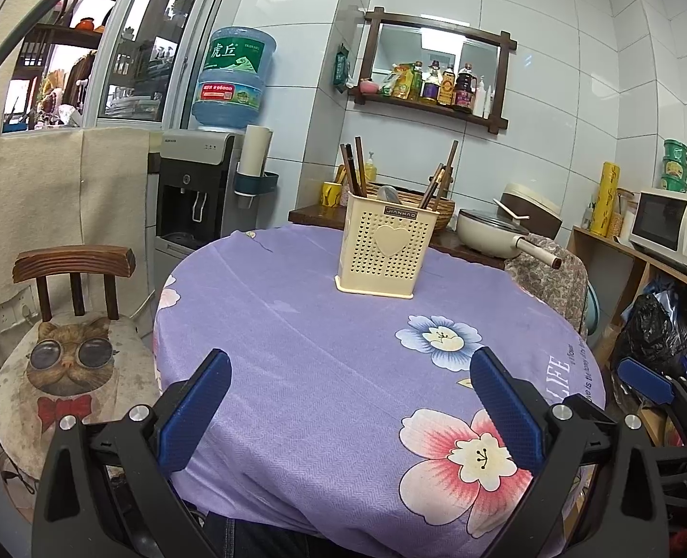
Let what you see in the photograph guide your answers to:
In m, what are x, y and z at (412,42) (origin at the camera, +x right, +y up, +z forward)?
(0.341, 1.184, 1.105)

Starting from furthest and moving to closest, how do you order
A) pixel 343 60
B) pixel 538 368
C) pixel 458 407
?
pixel 343 60
pixel 538 368
pixel 458 407

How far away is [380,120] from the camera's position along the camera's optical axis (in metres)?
1.29

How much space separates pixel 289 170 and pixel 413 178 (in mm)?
612

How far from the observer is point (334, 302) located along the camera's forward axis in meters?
0.44

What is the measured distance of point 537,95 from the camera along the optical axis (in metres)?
1.03

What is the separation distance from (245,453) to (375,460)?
0.10 m

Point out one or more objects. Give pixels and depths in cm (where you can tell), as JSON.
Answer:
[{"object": "cat cushion", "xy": [65, 367]}, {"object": "purple floral cloth", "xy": [329, 338], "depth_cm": 35.1}, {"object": "water dispenser", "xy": [195, 194]}, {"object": "pan", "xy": [493, 235], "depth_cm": 89.5}, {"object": "microwave", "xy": [672, 222]}, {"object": "cream perforated utensil holder", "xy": [381, 247], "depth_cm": 46.0}]

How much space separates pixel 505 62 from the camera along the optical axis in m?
0.99

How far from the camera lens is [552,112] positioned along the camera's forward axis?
1034mm

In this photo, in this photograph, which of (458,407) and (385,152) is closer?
(458,407)

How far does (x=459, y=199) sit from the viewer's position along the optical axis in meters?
1.32

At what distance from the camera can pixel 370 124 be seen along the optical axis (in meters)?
1.31

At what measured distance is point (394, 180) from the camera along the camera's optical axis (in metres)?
1.37

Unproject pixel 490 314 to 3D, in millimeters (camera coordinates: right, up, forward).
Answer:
(263, -66, 482)

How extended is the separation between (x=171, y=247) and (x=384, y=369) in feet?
3.19

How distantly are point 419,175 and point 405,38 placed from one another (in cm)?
74.9

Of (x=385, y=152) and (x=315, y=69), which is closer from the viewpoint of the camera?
(x=315, y=69)
